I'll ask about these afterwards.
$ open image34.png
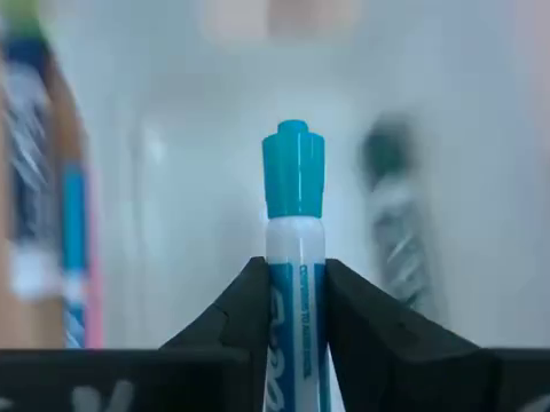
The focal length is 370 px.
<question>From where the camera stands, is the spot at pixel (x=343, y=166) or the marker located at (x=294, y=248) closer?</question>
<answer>marker located at (x=294, y=248)</answer>
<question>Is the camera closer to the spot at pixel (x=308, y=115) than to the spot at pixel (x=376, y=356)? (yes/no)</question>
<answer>No.</answer>
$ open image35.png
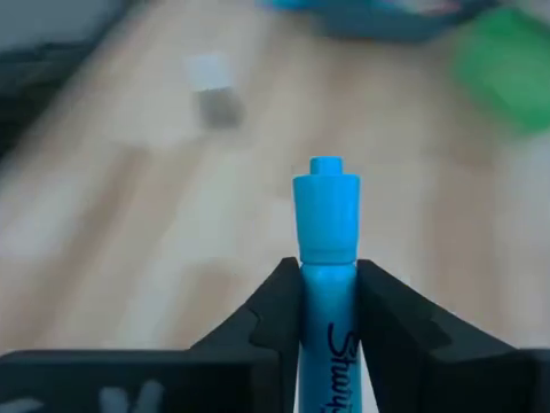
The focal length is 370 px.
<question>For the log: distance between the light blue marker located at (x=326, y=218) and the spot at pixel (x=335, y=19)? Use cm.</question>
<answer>37</answer>
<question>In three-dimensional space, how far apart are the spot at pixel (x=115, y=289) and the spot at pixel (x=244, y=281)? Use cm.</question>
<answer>8</answer>
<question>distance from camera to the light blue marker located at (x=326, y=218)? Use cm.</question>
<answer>9</answer>
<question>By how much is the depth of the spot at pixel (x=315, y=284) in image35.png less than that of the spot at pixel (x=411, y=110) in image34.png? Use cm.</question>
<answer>10</answer>
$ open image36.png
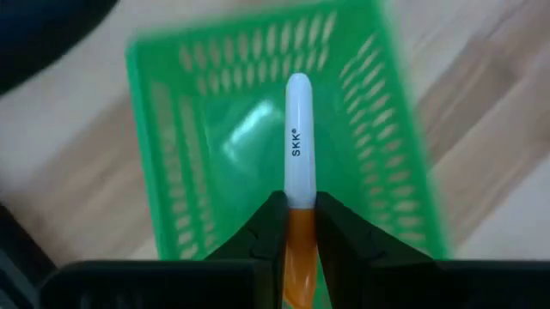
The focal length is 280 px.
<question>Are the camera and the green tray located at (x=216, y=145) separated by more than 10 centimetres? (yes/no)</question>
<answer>Yes.</answer>
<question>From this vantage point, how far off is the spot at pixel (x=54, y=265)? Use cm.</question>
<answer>17</answer>
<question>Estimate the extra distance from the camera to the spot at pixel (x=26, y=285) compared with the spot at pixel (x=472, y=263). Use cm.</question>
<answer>11</answer>
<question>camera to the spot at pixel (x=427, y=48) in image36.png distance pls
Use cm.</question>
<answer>18</answer>
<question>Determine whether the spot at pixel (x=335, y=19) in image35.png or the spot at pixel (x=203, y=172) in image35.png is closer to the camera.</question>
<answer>spot at pixel (x=203, y=172) in image35.png</answer>
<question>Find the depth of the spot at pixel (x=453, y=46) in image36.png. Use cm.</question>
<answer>18</answer>
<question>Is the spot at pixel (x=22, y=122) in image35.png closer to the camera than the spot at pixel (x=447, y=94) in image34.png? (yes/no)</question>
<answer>No.</answer>
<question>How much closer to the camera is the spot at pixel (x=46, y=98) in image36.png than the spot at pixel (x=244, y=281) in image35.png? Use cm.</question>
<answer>8</answer>
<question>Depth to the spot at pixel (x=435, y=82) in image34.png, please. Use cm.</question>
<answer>19</answer>
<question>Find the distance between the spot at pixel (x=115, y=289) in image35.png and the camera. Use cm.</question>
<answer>24</answer>
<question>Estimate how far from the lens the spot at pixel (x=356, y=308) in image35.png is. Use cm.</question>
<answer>9</answer>
